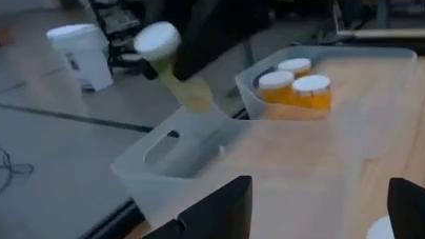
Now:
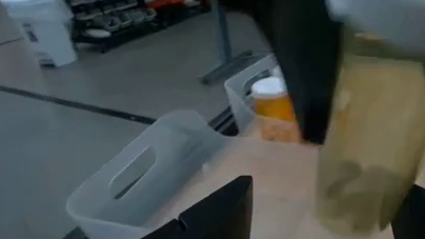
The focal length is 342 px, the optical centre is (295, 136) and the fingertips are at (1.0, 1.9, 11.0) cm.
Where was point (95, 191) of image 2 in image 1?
[133, 159]
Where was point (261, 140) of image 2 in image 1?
[269, 124]
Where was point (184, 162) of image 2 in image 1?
[205, 145]
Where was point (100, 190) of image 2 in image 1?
[137, 158]
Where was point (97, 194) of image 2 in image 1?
[135, 161]
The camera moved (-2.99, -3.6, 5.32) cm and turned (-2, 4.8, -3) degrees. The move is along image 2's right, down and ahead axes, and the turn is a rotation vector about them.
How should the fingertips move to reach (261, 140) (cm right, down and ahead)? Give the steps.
Same point in image 1: (269, 124)
Lens distortion: small
With the camera's turn undone = (269, 124) rotated by (2, -4.8, 3) degrees = (241, 110)
Parallax in y = 110 - 140 = -30 px
Pixels from centre = 110 - 136 = -26 px
Depth = (focal length * move down - pixels from centre * move ahead) / parallax = (342 * (-3.6) - (-26) * 5.32) / (-30) = (-1231.2 - (-138.32)) / (-30) = -1092.88 / (-30) = 36.4 cm
Right of the camera = (x - centre x) * depth / focal length = (261 - 295) * 36.4 / 342 = -3.6 cm
Down from the camera = (y - centre y) * depth / focal length = (140 - 136) * 36.4 / 342 = 0.4 cm
From the fingertips = (right, down, depth) - fingertips = (-3.6, 0.4, 36.4) - (1.0, 1.9, 11.0) = (-4.6, -1.5, 25.4) cm
If I closed now, would that point be between the fingertips? no
